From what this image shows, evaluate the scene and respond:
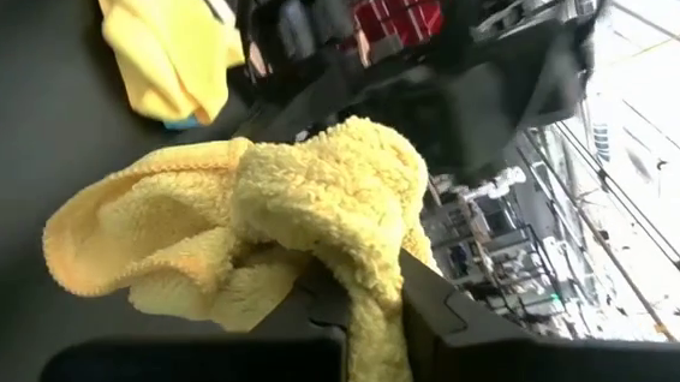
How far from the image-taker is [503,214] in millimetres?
4454

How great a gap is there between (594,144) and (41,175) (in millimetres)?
4948

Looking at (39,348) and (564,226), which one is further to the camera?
(564,226)

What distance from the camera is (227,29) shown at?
1.492 ft

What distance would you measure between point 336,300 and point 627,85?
5169 mm

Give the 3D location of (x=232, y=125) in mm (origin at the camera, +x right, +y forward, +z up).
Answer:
(-165, 585, 100)

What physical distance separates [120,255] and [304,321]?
0.086m

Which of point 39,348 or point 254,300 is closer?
point 254,300

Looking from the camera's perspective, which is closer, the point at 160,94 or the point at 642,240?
the point at 160,94

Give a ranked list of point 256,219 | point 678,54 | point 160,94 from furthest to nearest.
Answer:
point 678,54 > point 160,94 > point 256,219

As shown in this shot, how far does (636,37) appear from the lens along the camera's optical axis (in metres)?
3.968

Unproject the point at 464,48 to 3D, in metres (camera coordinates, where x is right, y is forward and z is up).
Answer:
(0.077, 0.243, 0.089)

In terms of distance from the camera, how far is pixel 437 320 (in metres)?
0.063

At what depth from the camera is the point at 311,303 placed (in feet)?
0.221

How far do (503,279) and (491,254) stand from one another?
12.26 inches

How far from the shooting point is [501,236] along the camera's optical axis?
4463mm

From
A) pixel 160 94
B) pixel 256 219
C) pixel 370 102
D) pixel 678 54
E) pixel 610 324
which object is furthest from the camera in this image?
pixel 610 324

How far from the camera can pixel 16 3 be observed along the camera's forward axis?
0.314m

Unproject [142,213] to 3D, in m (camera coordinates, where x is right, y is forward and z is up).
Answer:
(-0.060, 0.116, -0.007)

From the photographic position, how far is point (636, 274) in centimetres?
402.3

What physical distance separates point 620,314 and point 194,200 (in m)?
5.127

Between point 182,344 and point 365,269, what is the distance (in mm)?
48

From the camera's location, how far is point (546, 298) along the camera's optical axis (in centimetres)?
438.5
